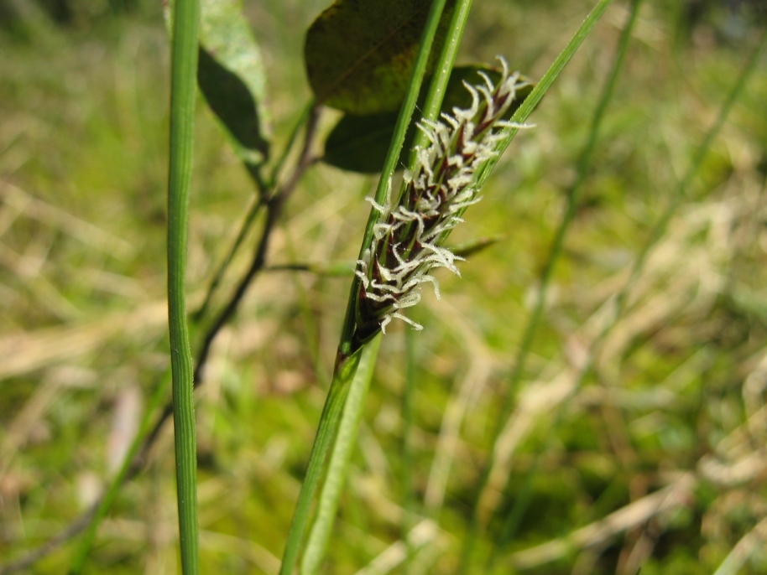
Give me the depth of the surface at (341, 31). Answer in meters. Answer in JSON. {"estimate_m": 0.067}
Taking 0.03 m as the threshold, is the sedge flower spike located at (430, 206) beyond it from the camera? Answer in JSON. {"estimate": true}
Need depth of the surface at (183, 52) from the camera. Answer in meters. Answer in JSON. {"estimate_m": 0.043}
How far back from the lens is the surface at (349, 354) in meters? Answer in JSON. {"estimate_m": 0.053}
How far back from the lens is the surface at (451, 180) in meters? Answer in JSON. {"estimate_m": 0.047}
